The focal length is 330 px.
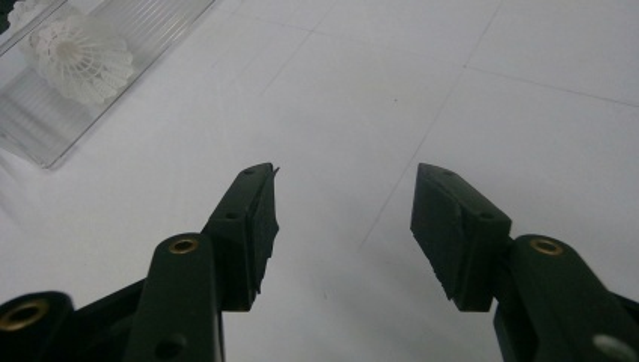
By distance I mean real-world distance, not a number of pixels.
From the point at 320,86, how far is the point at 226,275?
0.177 metres

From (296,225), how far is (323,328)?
55 millimetres

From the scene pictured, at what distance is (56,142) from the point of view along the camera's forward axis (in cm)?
26.6

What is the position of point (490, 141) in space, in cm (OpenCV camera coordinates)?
(9.4, -2.2, 18.0)

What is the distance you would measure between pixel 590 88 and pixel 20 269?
0.367 m

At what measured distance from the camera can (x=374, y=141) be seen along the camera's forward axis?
19.7cm

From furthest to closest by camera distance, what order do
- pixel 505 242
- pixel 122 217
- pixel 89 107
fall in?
pixel 89 107, pixel 122 217, pixel 505 242

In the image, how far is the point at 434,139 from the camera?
0.188m

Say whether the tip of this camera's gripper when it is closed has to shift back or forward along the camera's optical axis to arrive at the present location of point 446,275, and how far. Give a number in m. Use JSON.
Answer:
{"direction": "back", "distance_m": 0.028}

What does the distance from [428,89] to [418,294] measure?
4.91 inches

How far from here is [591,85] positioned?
0.182 metres

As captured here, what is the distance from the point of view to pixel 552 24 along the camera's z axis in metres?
0.208

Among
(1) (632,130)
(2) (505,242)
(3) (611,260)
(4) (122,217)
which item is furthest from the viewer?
(4) (122,217)

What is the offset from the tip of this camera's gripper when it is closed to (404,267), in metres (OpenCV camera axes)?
(0.033, 0.036, 0.046)

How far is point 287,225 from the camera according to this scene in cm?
18.4

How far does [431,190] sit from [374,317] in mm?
84

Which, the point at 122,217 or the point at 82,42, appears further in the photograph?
the point at 82,42

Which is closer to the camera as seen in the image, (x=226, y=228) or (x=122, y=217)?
(x=226, y=228)

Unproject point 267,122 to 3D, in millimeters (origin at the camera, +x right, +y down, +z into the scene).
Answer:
(-35, -39, 223)

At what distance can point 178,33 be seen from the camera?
29.9 centimetres

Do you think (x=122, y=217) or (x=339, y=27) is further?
(x=339, y=27)

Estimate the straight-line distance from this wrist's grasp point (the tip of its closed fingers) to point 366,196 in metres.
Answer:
0.070

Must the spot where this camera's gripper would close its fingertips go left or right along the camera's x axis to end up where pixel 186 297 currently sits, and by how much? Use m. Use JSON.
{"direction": "left", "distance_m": 0.032}

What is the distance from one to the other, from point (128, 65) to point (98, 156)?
0.089m

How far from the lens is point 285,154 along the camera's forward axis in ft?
0.678

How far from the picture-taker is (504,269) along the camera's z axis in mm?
71

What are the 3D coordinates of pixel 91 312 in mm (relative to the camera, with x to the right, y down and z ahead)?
(-44, 25, 62)
